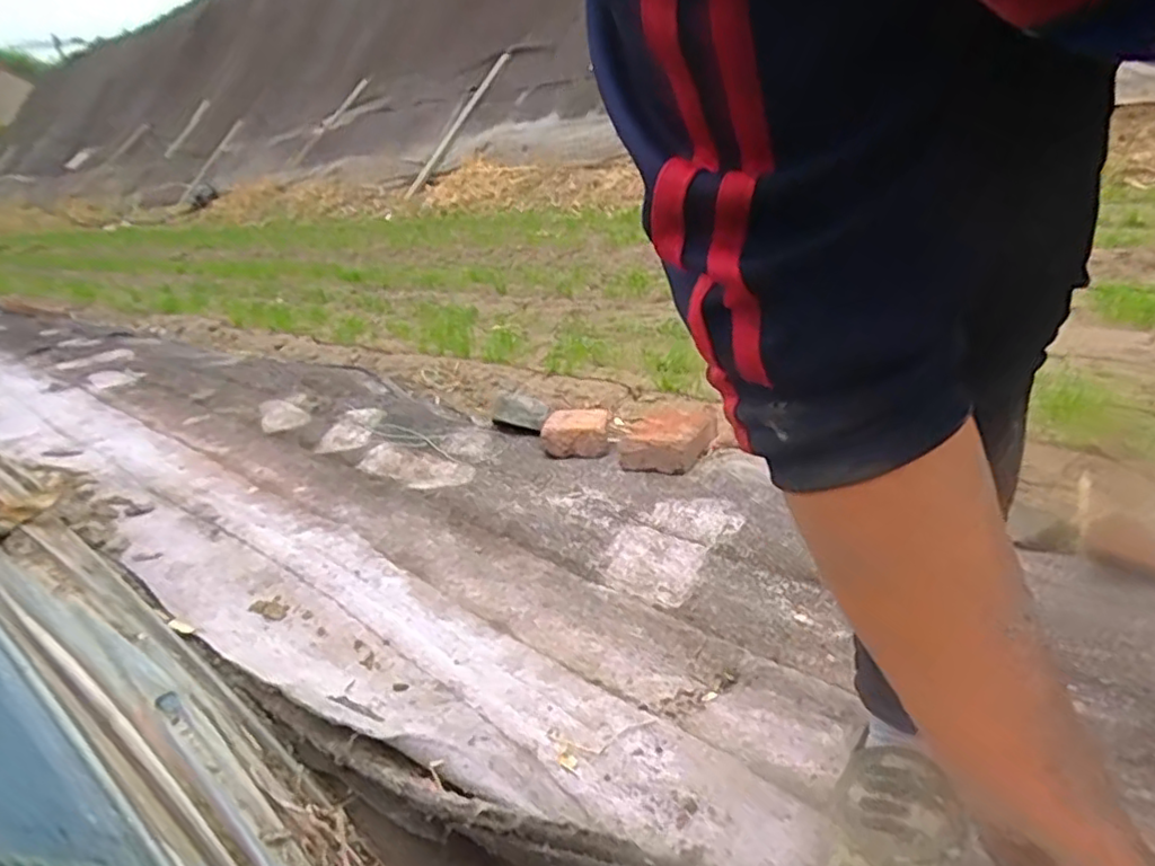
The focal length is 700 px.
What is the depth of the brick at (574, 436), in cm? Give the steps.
Edge pixels: (539, 434), (608, 434)
True size ≈ 13.3 cm
Size in the image = 608 - 539 = 69 px
Distance from the camera = focal length * true size / size in the image = 700 * 13.3 / 69 = 134.9 cm
